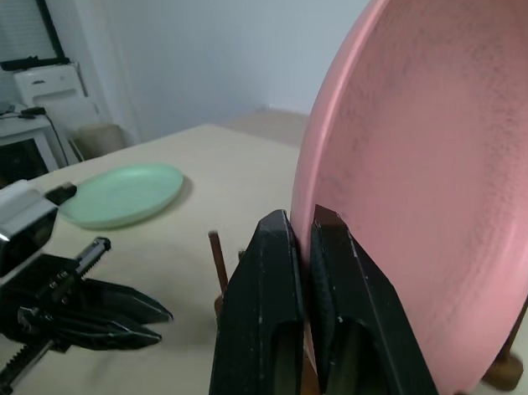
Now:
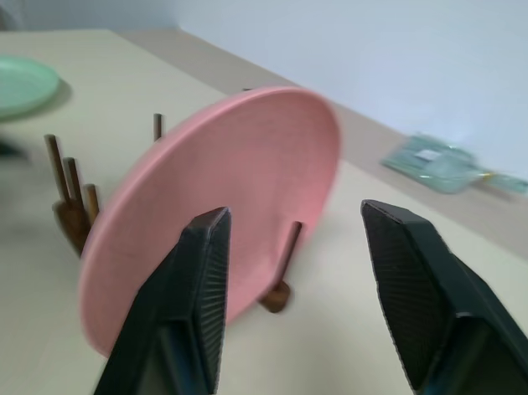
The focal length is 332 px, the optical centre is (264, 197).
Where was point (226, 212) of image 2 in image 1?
on the gripper
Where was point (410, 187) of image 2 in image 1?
out of view
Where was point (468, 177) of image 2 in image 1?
out of view
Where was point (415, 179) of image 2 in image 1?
out of view
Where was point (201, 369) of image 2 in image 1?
on the gripper
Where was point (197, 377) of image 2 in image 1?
on the gripper
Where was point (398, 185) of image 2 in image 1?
out of view
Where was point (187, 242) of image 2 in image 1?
on the gripper
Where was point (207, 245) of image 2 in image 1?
on the gripper
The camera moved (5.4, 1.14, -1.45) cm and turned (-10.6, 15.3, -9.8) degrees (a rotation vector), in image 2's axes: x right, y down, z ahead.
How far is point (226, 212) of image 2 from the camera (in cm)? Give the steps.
Same point in image 1: it moves with the camera, so can't triangulate
Depth ≈ 9.4 cm
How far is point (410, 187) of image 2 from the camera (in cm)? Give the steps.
Same point in image 1: out of view, so can't triangulate
Depth ≈ 49.2 cm
